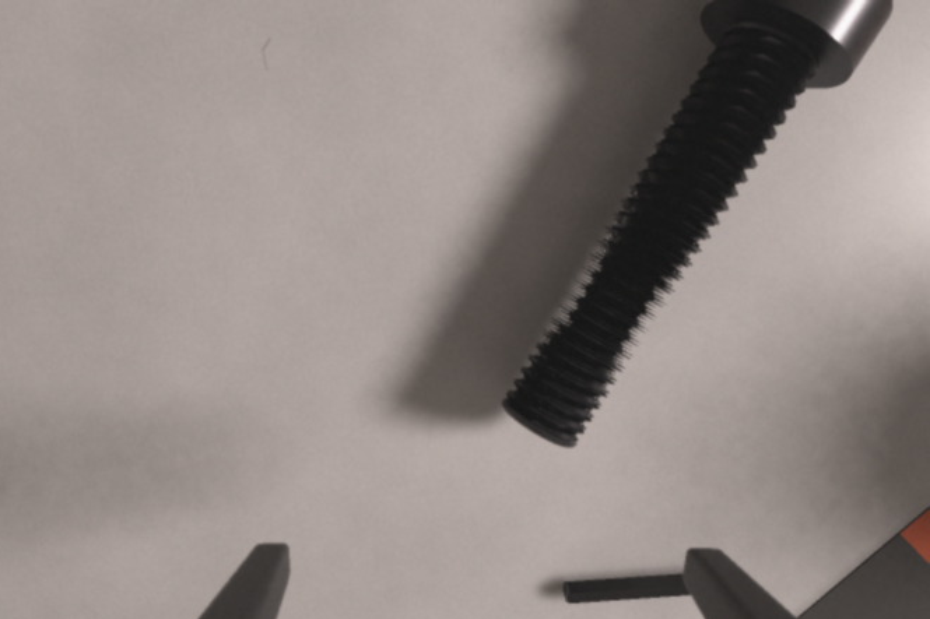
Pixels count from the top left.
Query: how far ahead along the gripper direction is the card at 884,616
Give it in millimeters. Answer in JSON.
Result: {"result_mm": 69}
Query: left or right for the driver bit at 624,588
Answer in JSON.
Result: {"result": "right"}
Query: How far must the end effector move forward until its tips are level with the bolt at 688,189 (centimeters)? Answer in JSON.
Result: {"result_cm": 4.4}
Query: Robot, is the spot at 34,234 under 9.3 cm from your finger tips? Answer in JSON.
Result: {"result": false}
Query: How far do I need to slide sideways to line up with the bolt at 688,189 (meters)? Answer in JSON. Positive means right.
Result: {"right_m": 0.041}
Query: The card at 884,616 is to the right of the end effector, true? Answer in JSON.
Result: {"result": true}
